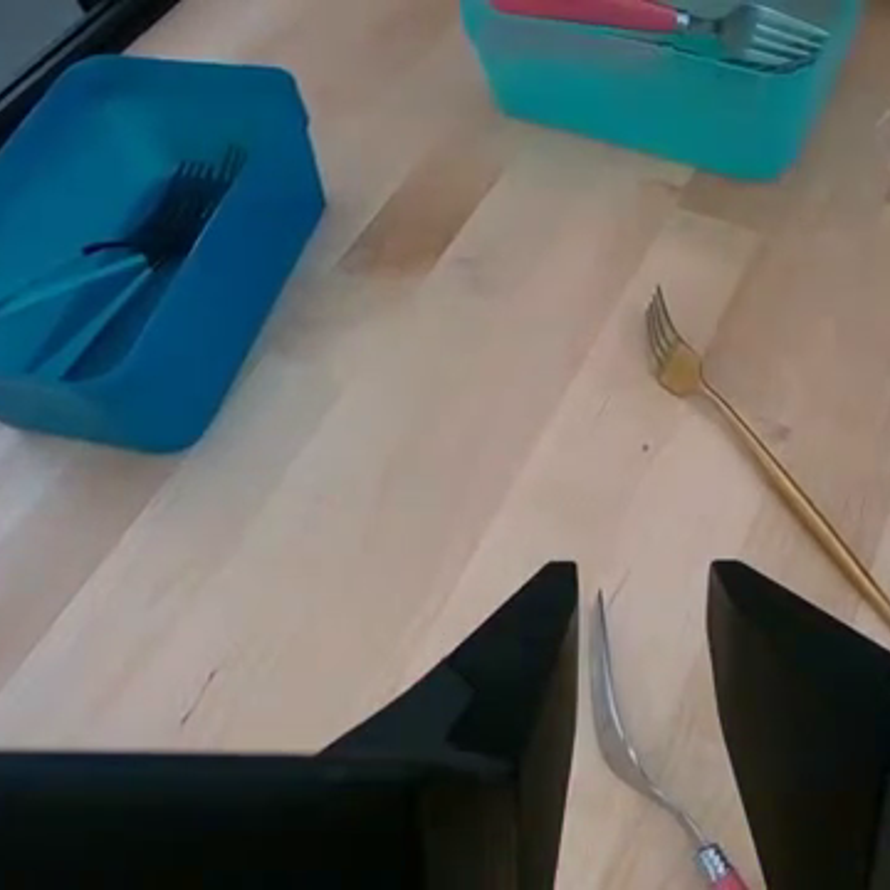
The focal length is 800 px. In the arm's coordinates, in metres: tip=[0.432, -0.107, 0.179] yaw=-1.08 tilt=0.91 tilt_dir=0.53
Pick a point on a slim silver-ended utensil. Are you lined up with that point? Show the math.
Slim silver-ended utensil: at (616, 735)
Spot straight below the gripper: (627, 803)
Offset right in the picture: about -0.003 m
Offset up in the picture: about 0.022 m
Picture right, in the arm's axes = (cos(yaw), sin(yaw)) = (cos(-1.08), sin(-1.08)) = (0.471, -0.882)
Picture up, in the arm's axes = (-sin(yaw), cos(yaw)) = (0.882, 0.471)
Move = offset right * picture right + offset up * picture up = -0.003 * (0.471, -0.882) + 0.022 * (0.882, 0.471) = (0.018, 0.013) m
Target = tip + move = (0.432, -0.107) + (0.018, 0.013) = (0.450, -0.094) m
Length of the move = sqrt(0.018^2 + 0.013^2) = 0.022 m
Lined up (within 0.02 m)? 0.022 >= 0.02, so no
